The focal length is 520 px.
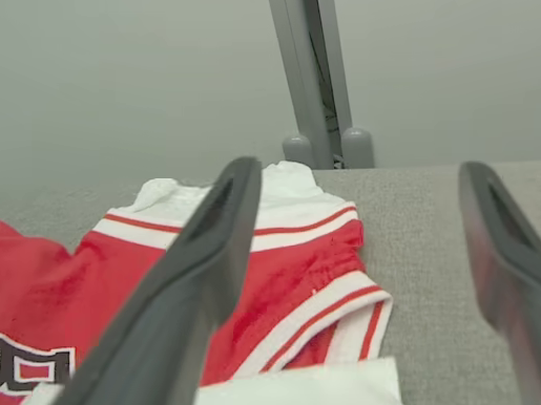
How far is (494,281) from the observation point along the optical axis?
8.1 cm

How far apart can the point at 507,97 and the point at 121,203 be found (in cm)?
43.6

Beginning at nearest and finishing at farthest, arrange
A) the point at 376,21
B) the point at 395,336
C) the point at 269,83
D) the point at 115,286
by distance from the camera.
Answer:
the point at 395,336, the point at 115,286, the point at 376,21, the point at 269,83

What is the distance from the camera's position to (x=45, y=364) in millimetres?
254

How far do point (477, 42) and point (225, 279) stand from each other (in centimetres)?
54.3

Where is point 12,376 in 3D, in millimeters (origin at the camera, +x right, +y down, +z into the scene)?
(-107, 72, 245)

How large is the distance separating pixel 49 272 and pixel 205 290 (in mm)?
238

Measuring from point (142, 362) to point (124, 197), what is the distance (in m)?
0.345

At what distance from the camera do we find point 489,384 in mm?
190

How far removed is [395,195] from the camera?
0.315 meters

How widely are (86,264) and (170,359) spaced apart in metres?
0.248

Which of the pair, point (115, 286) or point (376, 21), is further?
point (376, 21)

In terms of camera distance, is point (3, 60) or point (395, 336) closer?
point (395, 336)

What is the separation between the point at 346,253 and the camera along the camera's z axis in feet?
0.818

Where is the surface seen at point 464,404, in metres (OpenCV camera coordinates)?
(0.071, 0.074, 0.187)

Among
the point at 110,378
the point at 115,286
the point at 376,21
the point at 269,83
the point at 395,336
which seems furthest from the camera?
the point at 269,83

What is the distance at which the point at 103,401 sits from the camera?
2.65 inches

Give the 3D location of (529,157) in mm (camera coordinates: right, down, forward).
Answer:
(324, -54, 601)

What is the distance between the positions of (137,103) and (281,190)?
1.324ft

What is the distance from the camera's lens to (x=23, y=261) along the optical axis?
301 mm

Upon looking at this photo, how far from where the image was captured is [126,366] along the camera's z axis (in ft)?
0.233

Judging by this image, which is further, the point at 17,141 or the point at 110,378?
the point at 17,141

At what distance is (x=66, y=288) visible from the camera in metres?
0.290
